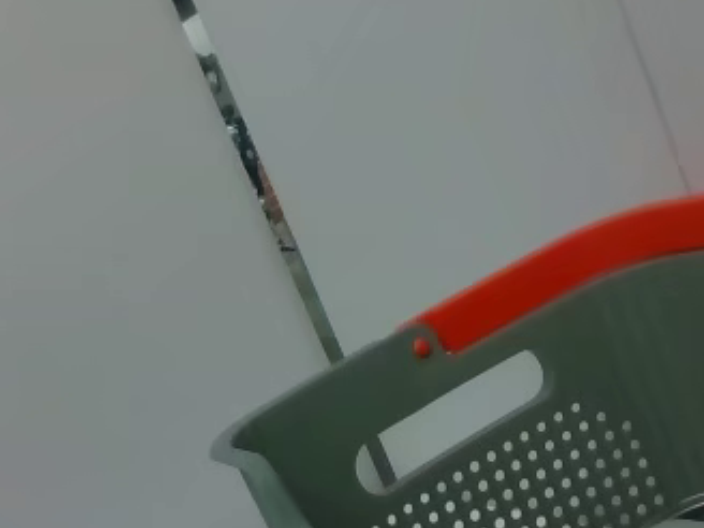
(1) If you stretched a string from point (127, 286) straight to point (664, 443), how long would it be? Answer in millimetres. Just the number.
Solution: 434
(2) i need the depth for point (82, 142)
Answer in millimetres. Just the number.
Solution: 926
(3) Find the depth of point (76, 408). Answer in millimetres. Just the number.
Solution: 921
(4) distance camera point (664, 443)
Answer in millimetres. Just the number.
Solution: 652
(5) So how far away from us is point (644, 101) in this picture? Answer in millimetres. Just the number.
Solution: 647
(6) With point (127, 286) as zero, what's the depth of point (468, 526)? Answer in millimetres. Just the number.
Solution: -324
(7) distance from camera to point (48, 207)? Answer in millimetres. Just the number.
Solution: 915
